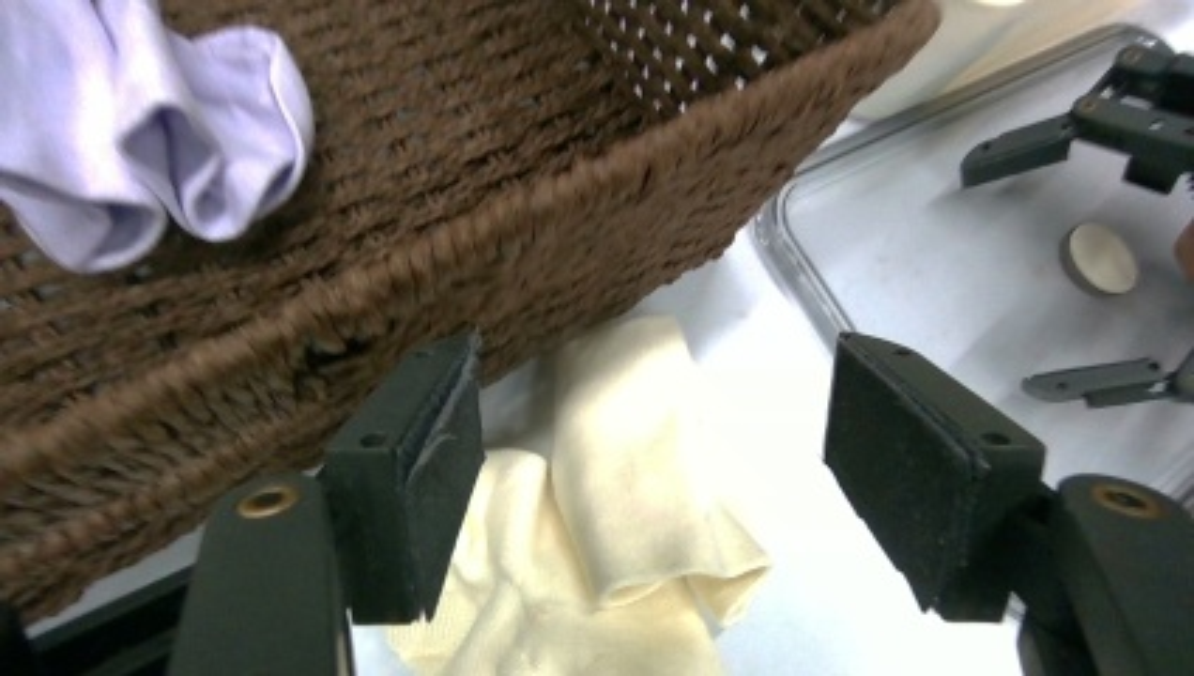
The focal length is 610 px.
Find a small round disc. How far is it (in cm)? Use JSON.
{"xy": [1099, 254], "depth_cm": 27.7}
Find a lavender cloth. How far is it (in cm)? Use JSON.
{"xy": [173, 128], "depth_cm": 16.8}
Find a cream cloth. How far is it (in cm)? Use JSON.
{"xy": [620, 480], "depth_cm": 18.3}
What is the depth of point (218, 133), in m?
0.20
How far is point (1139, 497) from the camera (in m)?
0.06
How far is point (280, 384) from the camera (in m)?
0.10
